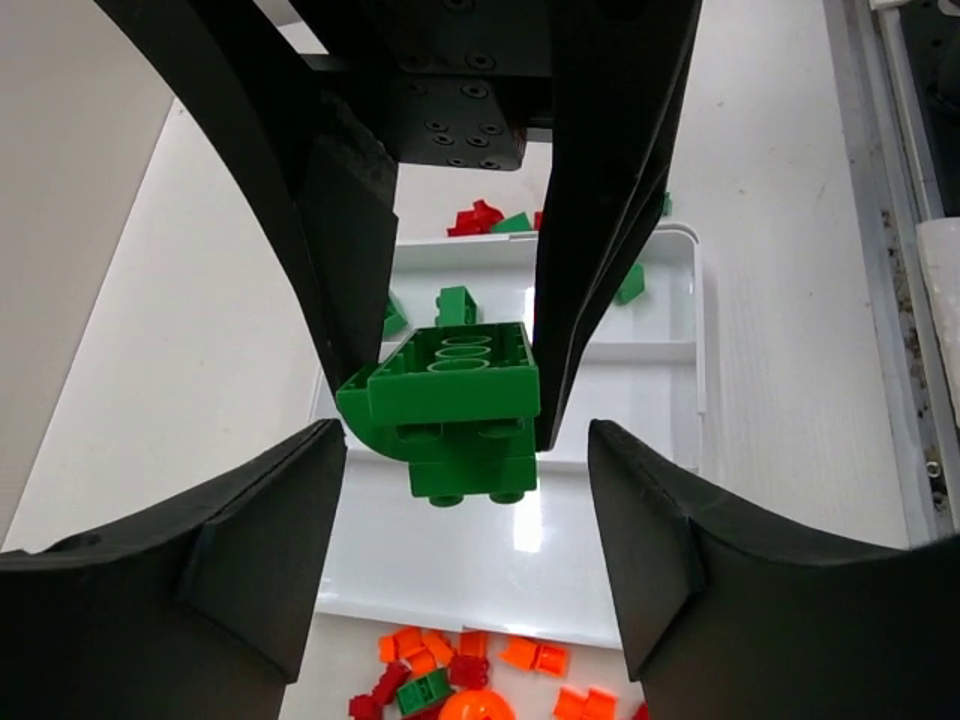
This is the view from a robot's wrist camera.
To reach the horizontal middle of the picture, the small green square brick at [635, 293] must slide left.
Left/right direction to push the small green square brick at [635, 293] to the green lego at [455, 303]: left.
